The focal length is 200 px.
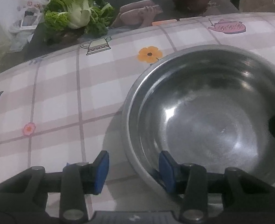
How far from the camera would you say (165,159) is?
0.13 m

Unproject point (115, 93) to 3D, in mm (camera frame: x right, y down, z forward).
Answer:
(-28, -24, 256)

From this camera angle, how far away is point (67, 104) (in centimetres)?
25.7

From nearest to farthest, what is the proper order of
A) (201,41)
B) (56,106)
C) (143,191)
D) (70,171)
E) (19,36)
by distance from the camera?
(70,171), (143,191), (56,106), (201,41), (19,36)

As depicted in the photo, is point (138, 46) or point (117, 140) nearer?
point (117, 140)

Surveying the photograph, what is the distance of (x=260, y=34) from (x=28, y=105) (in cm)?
40.0

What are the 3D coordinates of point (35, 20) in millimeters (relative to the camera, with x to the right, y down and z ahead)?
(-801, -717, 1327)

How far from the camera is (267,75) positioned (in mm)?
164

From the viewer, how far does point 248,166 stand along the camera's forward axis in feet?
0.52

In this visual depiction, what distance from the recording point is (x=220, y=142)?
179 mm

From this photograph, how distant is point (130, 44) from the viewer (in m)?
0.30

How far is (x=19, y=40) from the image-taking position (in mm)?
1241

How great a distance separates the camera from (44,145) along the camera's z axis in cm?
22.8

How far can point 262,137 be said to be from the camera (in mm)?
162

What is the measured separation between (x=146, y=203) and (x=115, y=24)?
15.28 inches

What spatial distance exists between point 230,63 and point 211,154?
0.09 meters

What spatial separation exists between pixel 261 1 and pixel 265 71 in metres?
0.51

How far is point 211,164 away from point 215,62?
0.321 feet

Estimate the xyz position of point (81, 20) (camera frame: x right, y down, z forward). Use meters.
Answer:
(-0.120, -0.198, 0.398)

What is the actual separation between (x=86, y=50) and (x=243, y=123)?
25.7 centimetres

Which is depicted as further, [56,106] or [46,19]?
[46,19]

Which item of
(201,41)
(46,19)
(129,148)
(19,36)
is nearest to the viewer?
(129,148)

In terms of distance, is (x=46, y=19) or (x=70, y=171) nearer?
(x=70, y=171)
